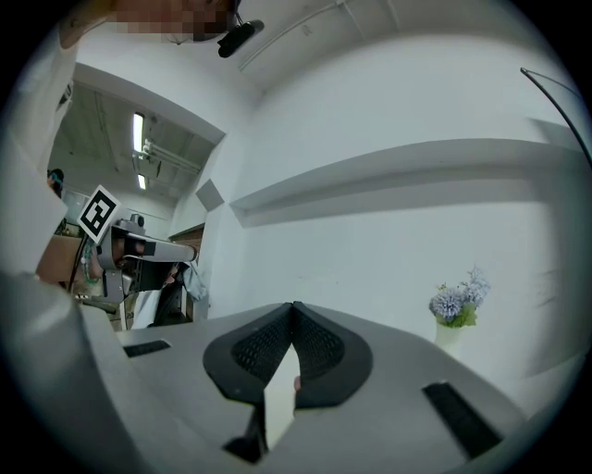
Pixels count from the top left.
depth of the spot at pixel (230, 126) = 103.1 centimetres.
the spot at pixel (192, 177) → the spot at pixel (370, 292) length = 406.0 centimetres.
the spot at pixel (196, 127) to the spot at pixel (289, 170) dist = 114.7 centimetres.
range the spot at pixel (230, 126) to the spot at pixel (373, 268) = 154.8 centimetres.
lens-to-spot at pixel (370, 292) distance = 46.2 centimetres.
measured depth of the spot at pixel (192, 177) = 284.3 centimetres.
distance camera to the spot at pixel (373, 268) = 47.6 centimetres.
